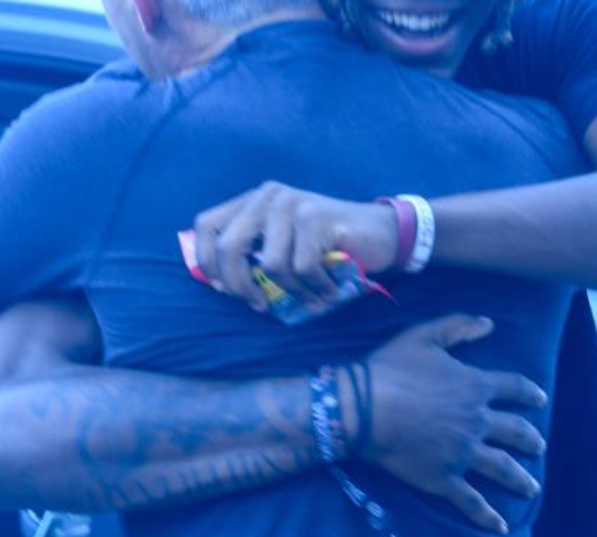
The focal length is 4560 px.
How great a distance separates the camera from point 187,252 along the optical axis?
12.1 feet

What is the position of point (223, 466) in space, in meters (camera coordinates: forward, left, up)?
(3.71, 0.06, -0.16)

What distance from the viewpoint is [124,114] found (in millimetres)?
3794

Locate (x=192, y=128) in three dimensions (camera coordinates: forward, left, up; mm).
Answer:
(3780, 88, 116)

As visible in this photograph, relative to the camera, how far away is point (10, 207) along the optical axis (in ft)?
12.5

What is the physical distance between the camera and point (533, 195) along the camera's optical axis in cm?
383

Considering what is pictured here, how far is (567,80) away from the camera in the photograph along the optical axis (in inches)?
170

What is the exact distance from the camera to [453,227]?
147 inches

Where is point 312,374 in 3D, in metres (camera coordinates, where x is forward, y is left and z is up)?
(3.78, -0.01, -0.09)

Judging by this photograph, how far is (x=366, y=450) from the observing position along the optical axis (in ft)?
12.2

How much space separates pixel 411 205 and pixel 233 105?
0.59ft

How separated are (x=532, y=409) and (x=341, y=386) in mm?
287

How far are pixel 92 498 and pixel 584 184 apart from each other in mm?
500

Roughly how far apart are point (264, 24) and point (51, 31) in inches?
43.5

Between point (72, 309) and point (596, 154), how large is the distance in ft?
1.72

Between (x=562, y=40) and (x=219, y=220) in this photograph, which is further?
(x=562, y=40)

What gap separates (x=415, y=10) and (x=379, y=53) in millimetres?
95

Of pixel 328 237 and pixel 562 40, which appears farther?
pixel 562 40

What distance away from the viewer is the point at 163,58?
3.96 metres

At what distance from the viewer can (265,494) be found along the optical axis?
3746 mm
